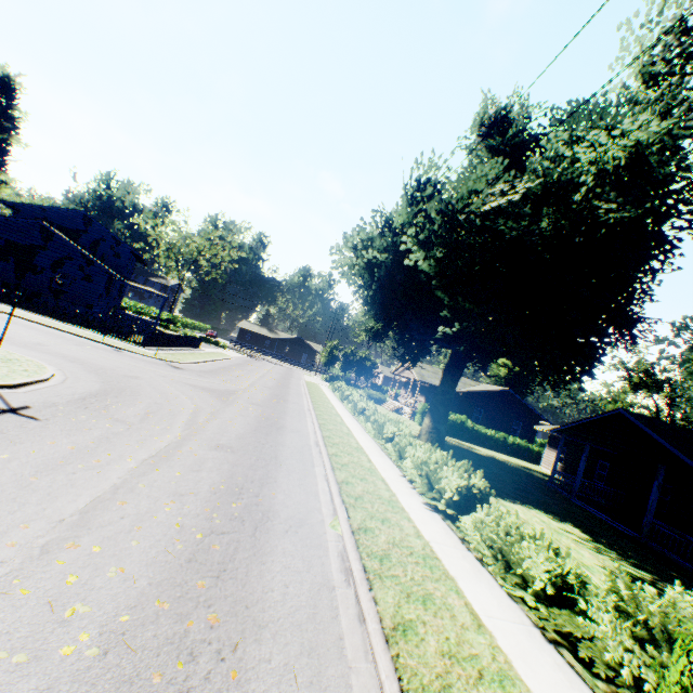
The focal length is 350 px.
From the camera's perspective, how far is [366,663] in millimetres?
4164

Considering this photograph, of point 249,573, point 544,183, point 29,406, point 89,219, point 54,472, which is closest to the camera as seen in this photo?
point 249,573

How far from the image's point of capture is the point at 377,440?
18.1 m

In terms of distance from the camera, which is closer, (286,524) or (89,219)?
(286,524)

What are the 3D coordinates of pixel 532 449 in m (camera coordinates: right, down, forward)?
(18.89, 10.52, 35.25)

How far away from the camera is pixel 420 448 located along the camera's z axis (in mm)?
14609

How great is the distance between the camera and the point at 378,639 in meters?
4.44

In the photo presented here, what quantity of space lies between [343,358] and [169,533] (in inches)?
2041

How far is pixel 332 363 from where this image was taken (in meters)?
56.8

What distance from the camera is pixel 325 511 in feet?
26.1

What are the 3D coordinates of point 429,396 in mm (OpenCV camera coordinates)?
(11139, 6771, 46594)

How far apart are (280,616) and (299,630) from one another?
29 centimetres

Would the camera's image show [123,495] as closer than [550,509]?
Yes

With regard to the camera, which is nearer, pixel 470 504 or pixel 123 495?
pixel 123 495

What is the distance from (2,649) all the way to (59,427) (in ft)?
19.0

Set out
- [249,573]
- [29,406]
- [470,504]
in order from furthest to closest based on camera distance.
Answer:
[470,504]
[29,406]
[249,573]

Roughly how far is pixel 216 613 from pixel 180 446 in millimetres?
5484

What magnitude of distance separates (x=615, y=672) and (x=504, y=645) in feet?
4.95

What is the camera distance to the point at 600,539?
13633 millimetres

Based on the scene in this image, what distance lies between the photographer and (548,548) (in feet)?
24.3

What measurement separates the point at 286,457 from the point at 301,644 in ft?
22.7

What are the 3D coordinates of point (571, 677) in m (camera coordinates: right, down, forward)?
(3.21, 4.72, 4.95)

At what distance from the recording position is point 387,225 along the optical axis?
24.7 metres
